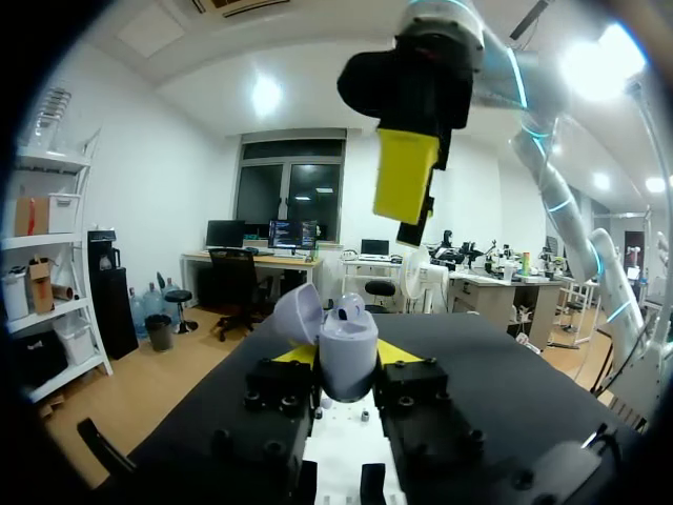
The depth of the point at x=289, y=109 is 218 cm.
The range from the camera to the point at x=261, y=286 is 192 cm.
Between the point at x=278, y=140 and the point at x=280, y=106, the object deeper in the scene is the point at x=278, y=140.
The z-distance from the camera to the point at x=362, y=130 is 273 cm.
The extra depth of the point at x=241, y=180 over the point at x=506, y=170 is 59 cm.
